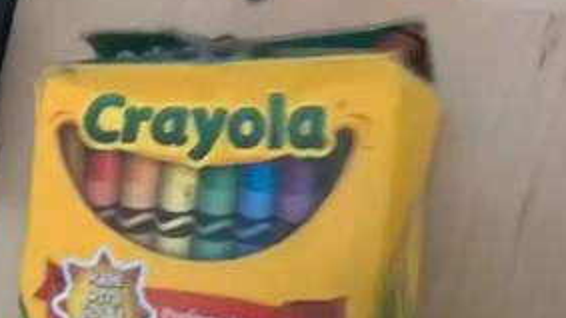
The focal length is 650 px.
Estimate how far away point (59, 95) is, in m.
0.104
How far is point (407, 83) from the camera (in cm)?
9.2
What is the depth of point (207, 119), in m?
0.098
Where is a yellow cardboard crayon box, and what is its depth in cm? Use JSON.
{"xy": [231, 171], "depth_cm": 9.7}
